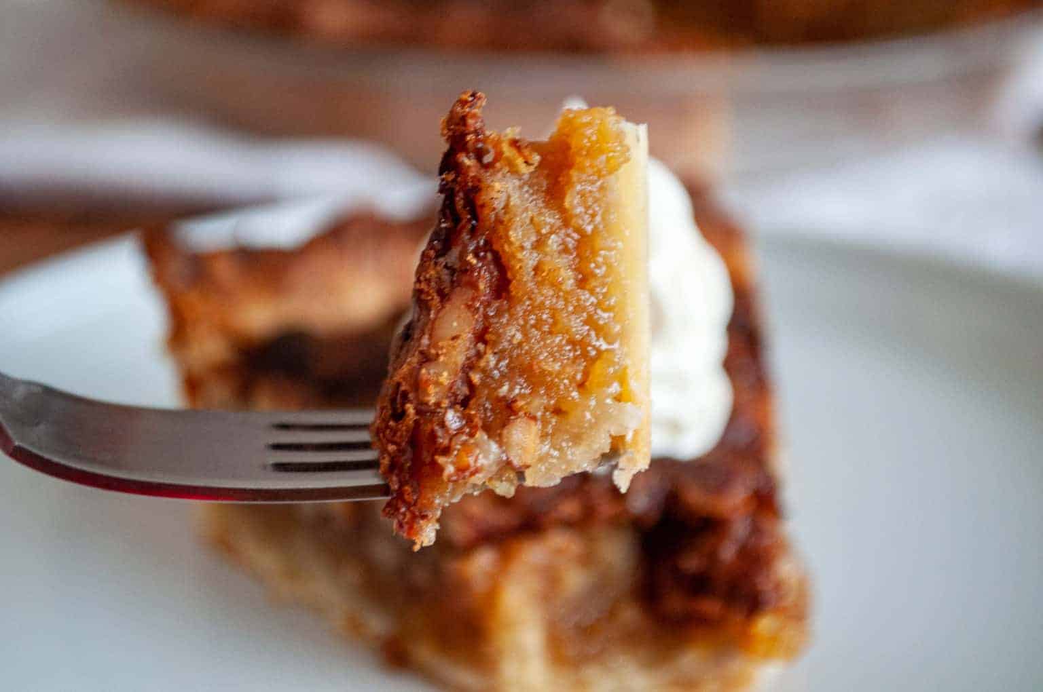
The whipped cream at x=685, y=325 — depth?
Options: 23.3 cm | 43.3 cm
Answer: 23.3 cm
